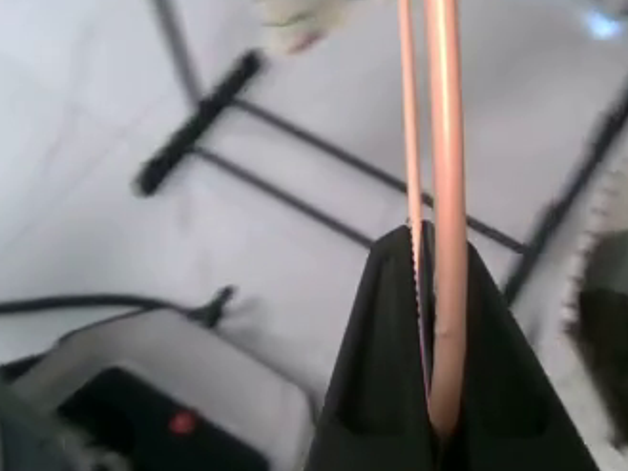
> Estimate the camera's range to pixel (371, 195).
A. 4.00 m B. 2.72 m C. 1.26 m D. 1.85 m
C.
> Pixel (369, 98) is how far from the camera?
A. 1.36 m B. 0.65 m
A.
> Does pixel (483, 185) lie farther from the camera than pixel (168, 376)?
A. No B. Yes
B.
> Tell me the distance from the camera to pixel (592, 121).
A. 0.65 m B. 2.65 m C. 5.33 m D. 1.32 m
D.
> What distance separates pixel (363, 88) from the camera?
A. 2.22 m B. 1.37 m
B.
> Quick one: depth of pixel (321, 96)?
A. 0.30 m B. 0.49 m C. 0.82 m D. 1.37 m
D.
> Between pixel (483, 185) and pixel (168, 376), how far is it?
A. 0.44 m B. 1.27 m C. 0.74 m D. 2.17 m
C.
